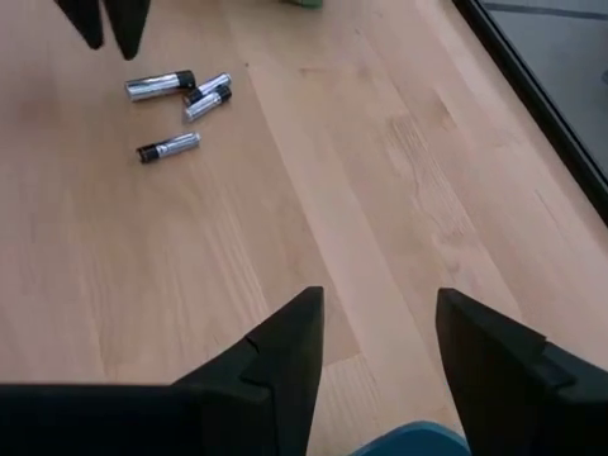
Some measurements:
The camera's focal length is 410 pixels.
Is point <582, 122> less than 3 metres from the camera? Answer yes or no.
Yes
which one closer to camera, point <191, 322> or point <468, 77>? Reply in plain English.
Point <191, 322> and point <468, 77> differ in depth, and the closer of them is point <191, 322>.
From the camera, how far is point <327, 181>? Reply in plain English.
The camera is separated from point <327, 181> by 0.319 metres.
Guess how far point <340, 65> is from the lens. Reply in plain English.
The distance from the camera to point <340, 65> is 0.390 metres.
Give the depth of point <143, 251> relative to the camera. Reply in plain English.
The distance between the camera and point <143, 251> comes out to 0.260 metres.
